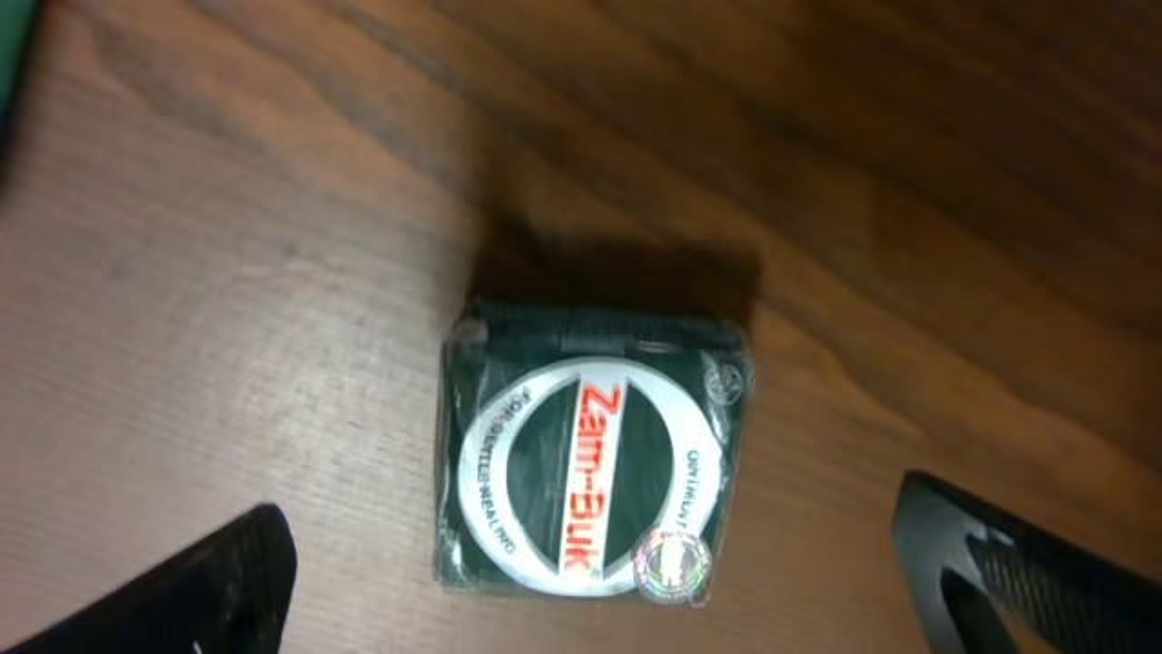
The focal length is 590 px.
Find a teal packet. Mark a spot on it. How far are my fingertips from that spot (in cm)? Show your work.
Where the fingertips would meet: at (574, 540), depth ≈ 9.5 cm
Teal packet: at (594, 396), depth ≈ 11.5 cm
Ahead = object depth - fingertip depth = 11.5 - 9.5 = 2.0 cm
Right of the fingertips ≈ 0.4 cm
Down from the fingertips ≈ -2.1 cm
Straight-line distance = √(ahead² + right² + down²) = √(2.0² + 0.4² + (-2.1)²) = 2.9 cm
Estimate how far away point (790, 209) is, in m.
0.133
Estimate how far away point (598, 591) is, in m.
0.126
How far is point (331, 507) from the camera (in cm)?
14.9
